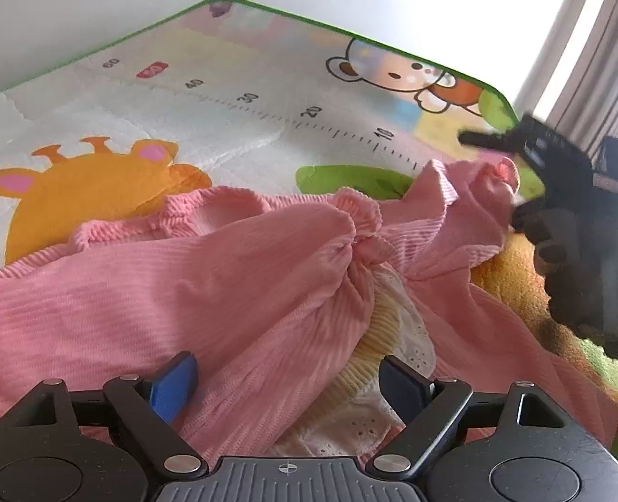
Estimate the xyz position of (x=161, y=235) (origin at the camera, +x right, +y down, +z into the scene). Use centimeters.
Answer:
(-8.9, -1.0, 20.2)

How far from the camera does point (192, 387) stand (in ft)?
0.408

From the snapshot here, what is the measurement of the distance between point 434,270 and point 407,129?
26.6 cm

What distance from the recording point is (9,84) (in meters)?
0.478

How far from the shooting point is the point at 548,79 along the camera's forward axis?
122.6 cm

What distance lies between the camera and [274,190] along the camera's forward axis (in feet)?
0.967

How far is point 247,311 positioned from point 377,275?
0.070 m

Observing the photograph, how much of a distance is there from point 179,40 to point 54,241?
609 mm

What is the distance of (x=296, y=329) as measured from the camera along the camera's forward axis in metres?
0.150

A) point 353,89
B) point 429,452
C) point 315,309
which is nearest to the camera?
point 429,452

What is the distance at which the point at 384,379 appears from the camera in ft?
0.424

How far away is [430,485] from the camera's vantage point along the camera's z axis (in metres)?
0.052

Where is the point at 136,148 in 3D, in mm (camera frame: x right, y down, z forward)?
(-149, -92, 275)

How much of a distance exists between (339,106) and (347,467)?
0.471m

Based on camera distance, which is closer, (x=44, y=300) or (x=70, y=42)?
(x=44, y=300)

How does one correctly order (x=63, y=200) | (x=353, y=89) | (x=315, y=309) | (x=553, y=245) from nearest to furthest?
(x=315, y=309), (x=63, y=200), (x=553, y=245), (x=353, y=89)

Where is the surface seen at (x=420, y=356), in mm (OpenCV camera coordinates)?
(55, 50, 161)

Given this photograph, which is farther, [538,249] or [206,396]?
[538,249]

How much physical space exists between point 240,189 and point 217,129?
16.5cm

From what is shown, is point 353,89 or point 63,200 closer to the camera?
point 63,200

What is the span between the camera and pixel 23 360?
0.361ft

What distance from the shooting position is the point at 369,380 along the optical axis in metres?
0.152
